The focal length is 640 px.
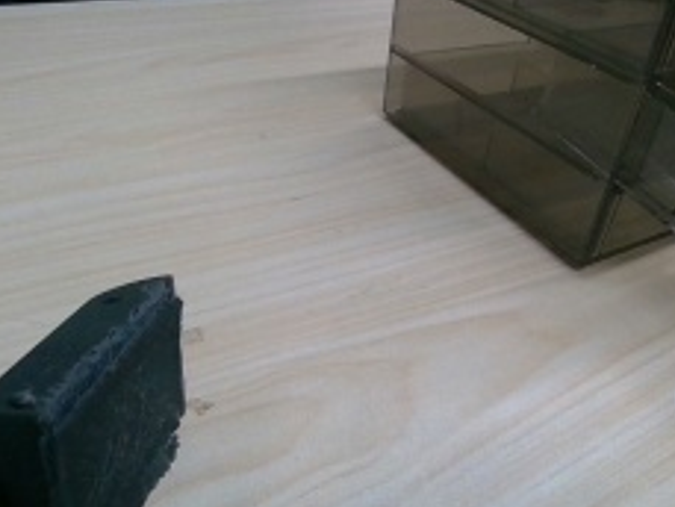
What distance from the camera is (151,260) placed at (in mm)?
224

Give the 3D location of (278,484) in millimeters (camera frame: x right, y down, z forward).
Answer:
(-15, 58, 160)

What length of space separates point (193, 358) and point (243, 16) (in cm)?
28.7

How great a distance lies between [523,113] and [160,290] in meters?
0.190

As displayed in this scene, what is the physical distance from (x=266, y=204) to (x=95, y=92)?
4.86 inches

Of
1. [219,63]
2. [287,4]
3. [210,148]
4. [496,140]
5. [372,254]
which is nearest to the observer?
[372,254]

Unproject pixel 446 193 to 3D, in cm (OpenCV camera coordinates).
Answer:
(4.7, -2.6, 27.0)

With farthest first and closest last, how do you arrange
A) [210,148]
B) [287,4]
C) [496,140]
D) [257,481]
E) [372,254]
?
[287,4], [210,148], [496,140], [372,254], [257,481]

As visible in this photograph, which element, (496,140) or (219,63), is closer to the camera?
(496,140)

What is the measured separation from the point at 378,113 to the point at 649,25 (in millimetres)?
150

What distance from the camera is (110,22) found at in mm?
387

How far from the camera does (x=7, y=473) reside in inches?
2.49

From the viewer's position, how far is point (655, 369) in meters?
0.198

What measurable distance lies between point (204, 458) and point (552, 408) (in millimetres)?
100

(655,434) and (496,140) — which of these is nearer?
(655,434)

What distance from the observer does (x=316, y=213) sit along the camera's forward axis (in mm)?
252

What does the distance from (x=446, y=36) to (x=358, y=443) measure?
177 mm

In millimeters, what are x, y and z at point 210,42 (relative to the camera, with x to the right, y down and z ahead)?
(-72, -121, 376)

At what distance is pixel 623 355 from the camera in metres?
0.202

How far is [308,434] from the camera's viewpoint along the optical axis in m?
0.173

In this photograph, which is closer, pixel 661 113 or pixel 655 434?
pixel 655 434

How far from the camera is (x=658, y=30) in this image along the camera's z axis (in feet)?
0.615

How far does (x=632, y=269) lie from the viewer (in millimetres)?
237
